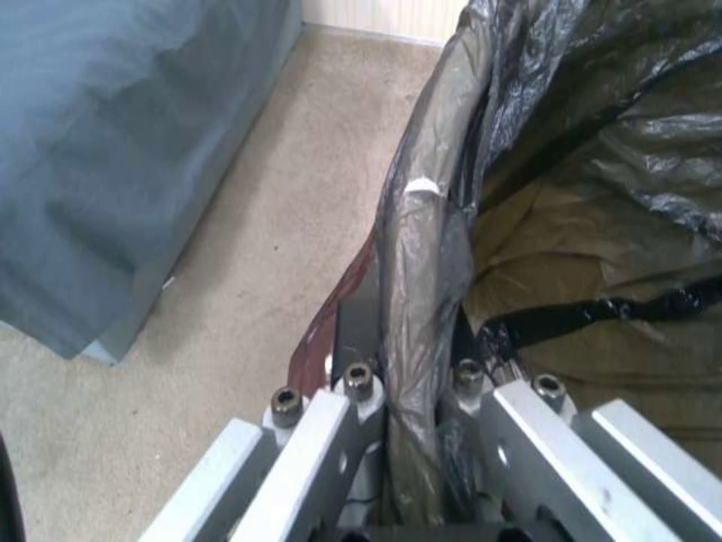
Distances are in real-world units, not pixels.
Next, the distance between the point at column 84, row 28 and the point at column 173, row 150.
roughly 116 mm
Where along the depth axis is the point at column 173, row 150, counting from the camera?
roughly 437 mm
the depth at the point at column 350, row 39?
roughly 907 mm
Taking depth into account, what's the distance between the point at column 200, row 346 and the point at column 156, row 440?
roughly 110 mm
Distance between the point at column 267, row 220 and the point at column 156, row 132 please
roughly 247 mm
